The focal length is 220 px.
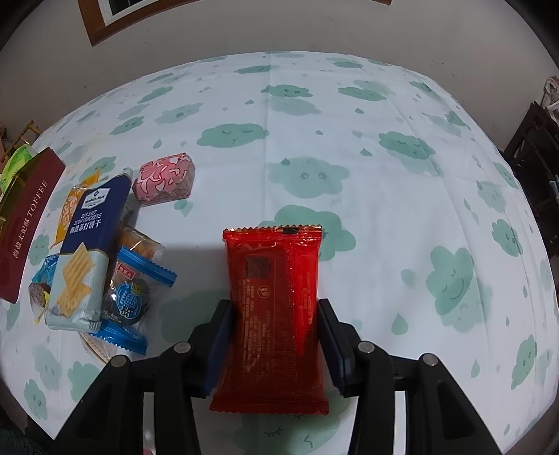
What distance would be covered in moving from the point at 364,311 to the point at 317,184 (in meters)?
0.100

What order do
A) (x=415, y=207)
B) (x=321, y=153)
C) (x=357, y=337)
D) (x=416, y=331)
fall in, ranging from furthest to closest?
(x=321, y=153) > (x=415, y=207) > (x=416, y=331) > (x=357, y=337)

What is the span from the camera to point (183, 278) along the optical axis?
13.3cm

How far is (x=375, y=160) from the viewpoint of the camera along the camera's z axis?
18.6 centimetres

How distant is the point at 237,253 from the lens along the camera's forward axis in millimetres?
124

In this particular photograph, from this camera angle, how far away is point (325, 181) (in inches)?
6.79

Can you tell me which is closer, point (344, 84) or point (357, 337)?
point (357, 337)

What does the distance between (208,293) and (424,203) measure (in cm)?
18.3

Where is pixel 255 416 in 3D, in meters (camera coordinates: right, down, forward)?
(-0.013, 0.103, 0.089)

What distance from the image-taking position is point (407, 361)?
0.065m

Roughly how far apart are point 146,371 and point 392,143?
0.262m

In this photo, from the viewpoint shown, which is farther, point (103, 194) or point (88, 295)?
point (103, 194)

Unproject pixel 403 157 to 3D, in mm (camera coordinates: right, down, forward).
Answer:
(123, -72, 191)

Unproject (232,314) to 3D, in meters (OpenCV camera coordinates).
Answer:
(-0.024, 0.044, 0.105)

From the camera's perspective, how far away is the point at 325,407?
0.080 metres

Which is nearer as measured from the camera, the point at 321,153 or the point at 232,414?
the point at 232,414

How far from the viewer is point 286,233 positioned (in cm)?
13.0

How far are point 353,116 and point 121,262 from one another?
0.264 meters

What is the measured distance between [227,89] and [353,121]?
184 mm

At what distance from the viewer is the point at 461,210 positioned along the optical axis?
0.158 m

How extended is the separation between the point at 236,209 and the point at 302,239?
5.7 cm

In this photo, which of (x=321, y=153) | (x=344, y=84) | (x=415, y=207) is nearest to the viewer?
(x=415, y=207)

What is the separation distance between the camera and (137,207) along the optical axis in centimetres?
16.6
